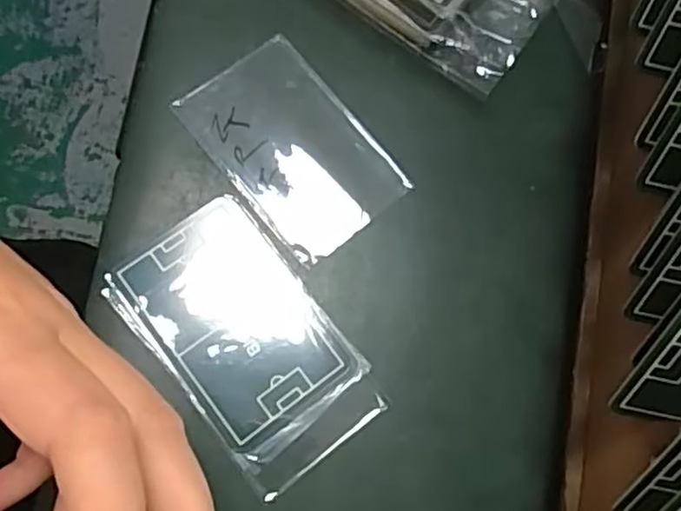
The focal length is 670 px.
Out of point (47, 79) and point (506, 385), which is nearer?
point (506, 385)

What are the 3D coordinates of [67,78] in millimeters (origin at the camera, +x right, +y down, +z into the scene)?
(-437, -283, 1074)

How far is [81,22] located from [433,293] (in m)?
1.042

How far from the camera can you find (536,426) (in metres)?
0.252

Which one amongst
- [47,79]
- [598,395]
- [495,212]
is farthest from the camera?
[47,79]

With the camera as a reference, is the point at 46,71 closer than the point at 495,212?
No

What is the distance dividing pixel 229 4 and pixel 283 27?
0.026 m

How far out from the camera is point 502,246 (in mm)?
273

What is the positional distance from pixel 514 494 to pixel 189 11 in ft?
0.769

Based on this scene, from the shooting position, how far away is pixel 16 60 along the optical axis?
3.550ft

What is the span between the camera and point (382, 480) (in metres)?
0.245

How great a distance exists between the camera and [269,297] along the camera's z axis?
25.7 cm

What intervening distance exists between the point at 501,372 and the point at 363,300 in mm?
60

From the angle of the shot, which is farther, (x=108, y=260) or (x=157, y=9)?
(x=157, y=9)

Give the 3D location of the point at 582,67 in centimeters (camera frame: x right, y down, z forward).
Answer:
(10.7, -8.3, 29.7)

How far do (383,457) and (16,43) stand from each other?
3.531ft

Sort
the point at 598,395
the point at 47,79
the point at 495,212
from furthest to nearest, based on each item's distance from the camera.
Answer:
the point at 47,79
the point at 495,212
the point at 598,395

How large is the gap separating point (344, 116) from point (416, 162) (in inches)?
1.39

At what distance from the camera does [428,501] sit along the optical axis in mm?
243

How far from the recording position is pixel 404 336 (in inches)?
10.26

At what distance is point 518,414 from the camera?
253 millimetres

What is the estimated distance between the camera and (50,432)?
14.5 cm

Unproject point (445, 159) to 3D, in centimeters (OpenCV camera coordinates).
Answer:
(4.4, -4.0, 28.2)
